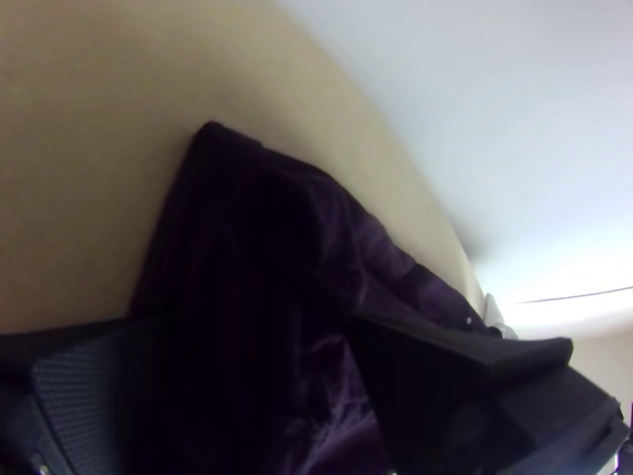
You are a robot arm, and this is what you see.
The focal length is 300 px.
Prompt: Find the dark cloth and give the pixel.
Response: (247,220)

